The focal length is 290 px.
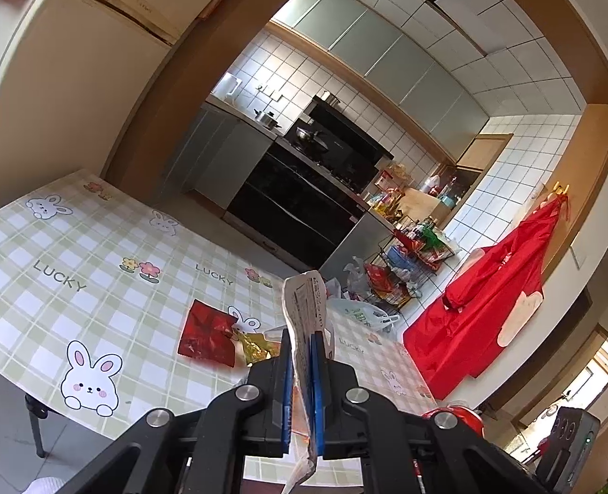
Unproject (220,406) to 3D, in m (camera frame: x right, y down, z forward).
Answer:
(-0.023, 0.043, 0.067)

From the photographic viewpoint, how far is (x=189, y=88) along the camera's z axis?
0.801m

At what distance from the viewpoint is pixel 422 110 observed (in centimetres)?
224.9

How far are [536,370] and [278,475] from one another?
4.318 meters

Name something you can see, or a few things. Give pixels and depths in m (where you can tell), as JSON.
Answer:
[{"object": "red foil packet", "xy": [206, 336], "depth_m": 0.402}, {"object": "flat printed paper wrapper", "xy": [304, 322]}]

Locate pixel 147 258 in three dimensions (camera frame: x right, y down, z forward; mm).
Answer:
(-302, 19, 500)

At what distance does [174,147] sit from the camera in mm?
1034

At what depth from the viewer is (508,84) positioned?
158.8cm

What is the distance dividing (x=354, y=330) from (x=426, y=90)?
233.7 centimetres

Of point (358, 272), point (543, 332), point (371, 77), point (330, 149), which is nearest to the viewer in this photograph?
point (543, 332)

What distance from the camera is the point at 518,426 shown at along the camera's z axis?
9.577 feet

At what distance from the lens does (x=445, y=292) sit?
1194mm

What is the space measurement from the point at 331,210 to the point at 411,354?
136.4 cm

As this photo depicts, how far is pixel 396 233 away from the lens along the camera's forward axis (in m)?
1.956

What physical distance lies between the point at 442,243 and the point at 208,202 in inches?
70.76

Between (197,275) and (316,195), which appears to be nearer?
(197,275)

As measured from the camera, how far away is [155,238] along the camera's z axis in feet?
1.886

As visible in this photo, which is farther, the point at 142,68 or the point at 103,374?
the point at 142,68
